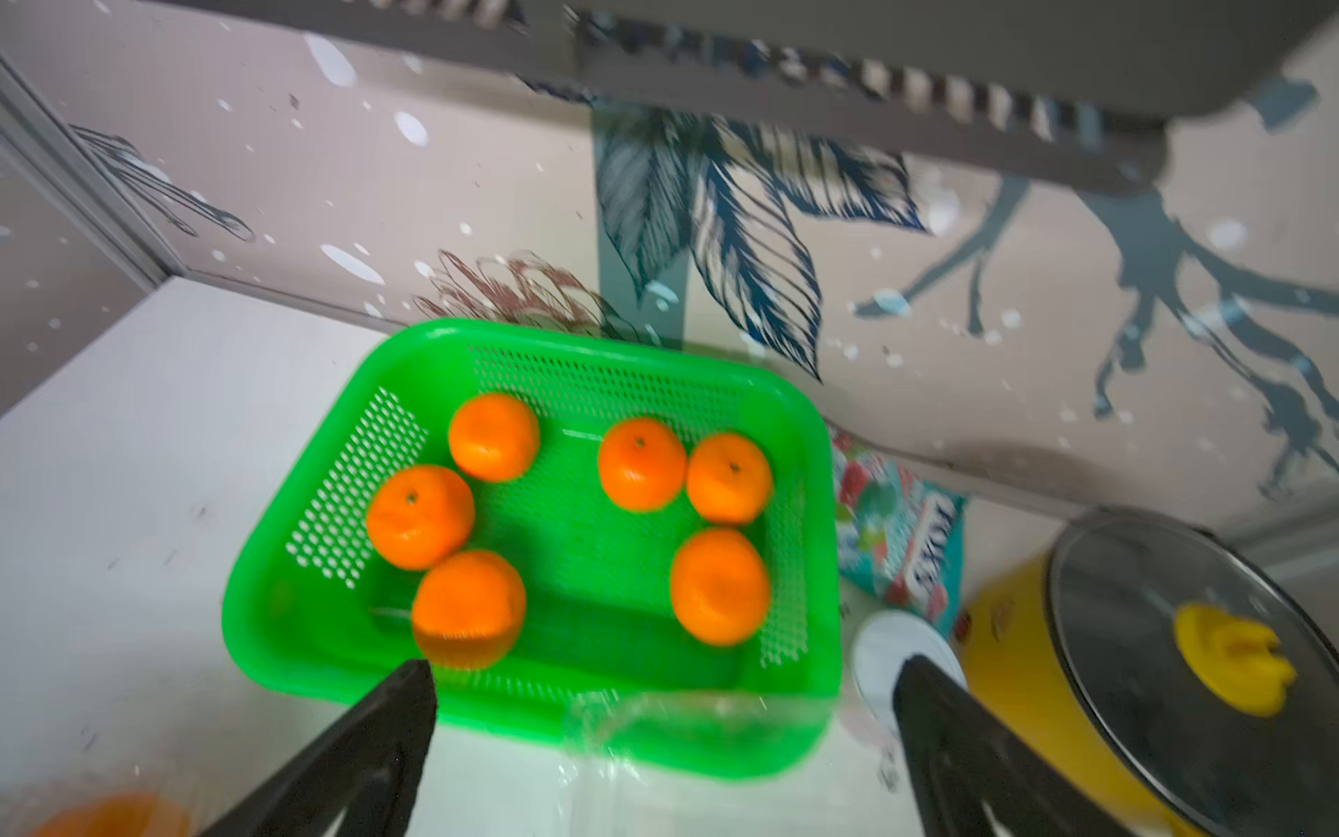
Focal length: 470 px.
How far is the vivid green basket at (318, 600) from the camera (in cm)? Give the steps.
Real span ≈ 26.6 cm
Edge pixels: (513, 736), (588, 338)
Span in the image = √((588 − 513)² + (736 − 338)²) = 405 px
Depth = focal length × real span / span in the image = 470 × 26.6 / 405 = 30.9 cm
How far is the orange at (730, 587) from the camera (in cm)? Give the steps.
Real span ≈ 7.2 cm
Edge pixels: (671, 587), (770, 587)
Span in the image = 770 − 671 = 99 px
Depth = focal length × real span / span in the image = 470 × 7.2 / 99 = 34.2 cm
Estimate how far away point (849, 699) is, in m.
0.319
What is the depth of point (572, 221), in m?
0.403
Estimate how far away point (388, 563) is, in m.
0.351
